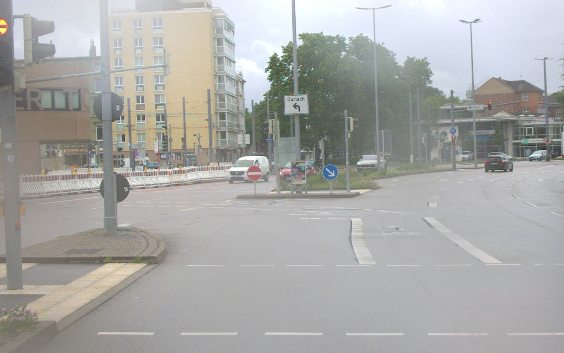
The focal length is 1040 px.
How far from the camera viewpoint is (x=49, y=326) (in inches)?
350

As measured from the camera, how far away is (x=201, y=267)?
14.8 meters

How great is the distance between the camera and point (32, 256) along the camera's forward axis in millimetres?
15289

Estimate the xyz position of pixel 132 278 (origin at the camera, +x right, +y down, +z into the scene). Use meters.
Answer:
(-1.92, 1.30, 13.35)

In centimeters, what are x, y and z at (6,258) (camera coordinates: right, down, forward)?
(-401, 118, 1514)

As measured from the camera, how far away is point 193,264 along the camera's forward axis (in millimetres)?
15260

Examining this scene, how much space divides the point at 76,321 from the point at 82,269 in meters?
4.77

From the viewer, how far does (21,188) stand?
1882 inches

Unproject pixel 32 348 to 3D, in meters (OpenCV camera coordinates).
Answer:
(-1.92, 1.31, 8.02)

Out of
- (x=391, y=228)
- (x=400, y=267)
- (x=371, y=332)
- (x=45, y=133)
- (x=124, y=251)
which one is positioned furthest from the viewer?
(x=45, y=133)

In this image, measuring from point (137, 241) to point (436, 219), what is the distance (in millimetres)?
9902

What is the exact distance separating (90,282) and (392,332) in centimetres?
489

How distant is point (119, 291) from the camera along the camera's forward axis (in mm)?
11974

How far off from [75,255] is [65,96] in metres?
50.2

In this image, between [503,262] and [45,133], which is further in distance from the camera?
[45,133]

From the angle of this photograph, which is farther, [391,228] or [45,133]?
[45,133]

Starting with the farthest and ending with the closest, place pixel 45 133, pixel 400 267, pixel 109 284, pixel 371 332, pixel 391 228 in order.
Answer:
1. pixel 45 133
2. pixel 391 228
3. pixel 400 267
4. pixel 109 284
5. pixel 371 332

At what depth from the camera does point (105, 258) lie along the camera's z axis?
15.2m

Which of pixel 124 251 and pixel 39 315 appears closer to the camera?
pixel 39 315

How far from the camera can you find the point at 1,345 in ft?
26.3

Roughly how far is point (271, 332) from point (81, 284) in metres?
3.99

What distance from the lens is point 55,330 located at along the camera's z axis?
8862mm

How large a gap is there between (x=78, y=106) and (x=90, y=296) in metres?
54.2
